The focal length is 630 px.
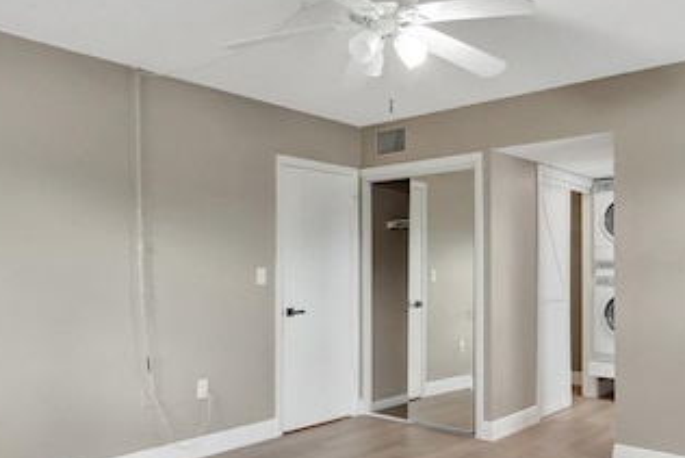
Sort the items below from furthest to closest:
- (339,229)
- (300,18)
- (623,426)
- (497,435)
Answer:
(339,229) → (497,435) → (623,426) → (300,18)

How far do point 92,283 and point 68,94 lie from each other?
3.46ft

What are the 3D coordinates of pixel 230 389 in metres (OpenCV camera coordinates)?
(-0.75, 1.11, 4.29)

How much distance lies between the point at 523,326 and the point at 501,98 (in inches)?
68.1

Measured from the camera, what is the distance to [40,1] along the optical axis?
9.91 feet

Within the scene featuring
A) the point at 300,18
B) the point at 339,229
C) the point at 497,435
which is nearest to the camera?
the point at 300,18

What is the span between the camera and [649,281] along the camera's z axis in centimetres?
366

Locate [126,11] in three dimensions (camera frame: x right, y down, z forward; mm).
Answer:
(-999, -1004, 3106)

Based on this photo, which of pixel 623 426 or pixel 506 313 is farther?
pixel 506 313

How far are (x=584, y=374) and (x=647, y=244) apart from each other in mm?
2570

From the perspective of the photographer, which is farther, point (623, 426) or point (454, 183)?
point (454, 183)

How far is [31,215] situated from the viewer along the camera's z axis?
3.46 meters

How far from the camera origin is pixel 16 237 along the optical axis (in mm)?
3398

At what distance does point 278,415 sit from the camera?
4.56 meters

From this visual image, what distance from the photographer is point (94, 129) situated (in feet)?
12.3

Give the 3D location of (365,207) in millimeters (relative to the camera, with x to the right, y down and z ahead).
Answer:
(206, -169, 5320)

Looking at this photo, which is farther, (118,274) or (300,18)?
(118,274)

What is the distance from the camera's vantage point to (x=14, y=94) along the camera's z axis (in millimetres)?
3447

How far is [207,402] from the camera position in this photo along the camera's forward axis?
13.6ft

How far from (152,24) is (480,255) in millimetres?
2617

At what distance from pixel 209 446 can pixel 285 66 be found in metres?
2.47

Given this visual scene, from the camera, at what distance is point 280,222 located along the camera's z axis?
471 centimetres

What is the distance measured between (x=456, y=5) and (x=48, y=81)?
94.4 inches
